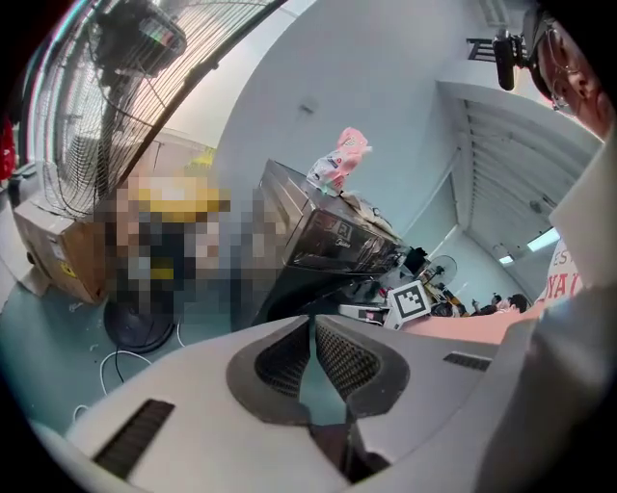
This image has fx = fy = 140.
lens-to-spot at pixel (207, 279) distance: 84.4cm
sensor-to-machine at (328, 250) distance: 31.3cm
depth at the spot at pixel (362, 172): 105.8cm
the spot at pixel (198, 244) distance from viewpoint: 68.4cm
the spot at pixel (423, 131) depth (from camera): 95.7cm
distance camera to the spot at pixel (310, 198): 26.4cm
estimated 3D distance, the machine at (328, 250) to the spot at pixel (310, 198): 11.7cm
